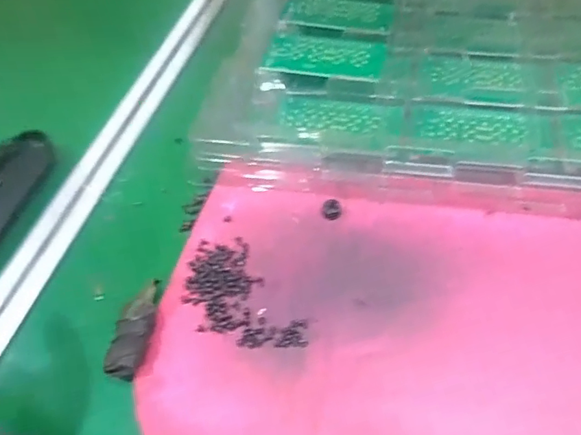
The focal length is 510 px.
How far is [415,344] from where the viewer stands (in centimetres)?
33.1

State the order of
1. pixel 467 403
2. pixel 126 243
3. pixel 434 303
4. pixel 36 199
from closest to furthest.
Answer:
1. pixel 467 403
2. pixel 434 303
3. pixel 126 243
4. pixel 36 199

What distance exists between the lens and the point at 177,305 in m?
0.37

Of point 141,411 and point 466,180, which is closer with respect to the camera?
point 141,411

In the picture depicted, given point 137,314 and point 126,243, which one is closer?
point 137,314

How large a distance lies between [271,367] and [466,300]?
14.0cm

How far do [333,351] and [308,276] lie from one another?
0.194 ft

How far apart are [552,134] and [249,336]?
276 millimetres

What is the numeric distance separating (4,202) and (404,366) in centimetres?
35.4

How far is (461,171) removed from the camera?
0.38 m

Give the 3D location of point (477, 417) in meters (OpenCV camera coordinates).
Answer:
(0.112, 0.120, 0.300)

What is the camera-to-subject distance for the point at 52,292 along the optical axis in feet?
1.34

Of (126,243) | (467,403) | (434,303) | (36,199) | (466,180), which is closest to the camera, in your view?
(467,403)

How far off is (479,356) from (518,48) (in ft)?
0.95

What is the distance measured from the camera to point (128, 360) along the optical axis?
0.34m

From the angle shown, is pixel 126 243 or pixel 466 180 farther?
pixel 126 243

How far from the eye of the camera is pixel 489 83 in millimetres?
431

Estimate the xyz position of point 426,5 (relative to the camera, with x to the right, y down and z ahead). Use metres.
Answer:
(0.140, -0.217, 0.510)

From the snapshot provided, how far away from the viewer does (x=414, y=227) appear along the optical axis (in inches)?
14.89

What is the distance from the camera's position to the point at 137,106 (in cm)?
52.9

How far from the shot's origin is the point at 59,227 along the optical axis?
1.488 ft

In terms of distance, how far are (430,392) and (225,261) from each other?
17.1cm

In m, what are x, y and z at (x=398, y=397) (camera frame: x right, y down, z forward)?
(0.066, 0.110, 0.311)
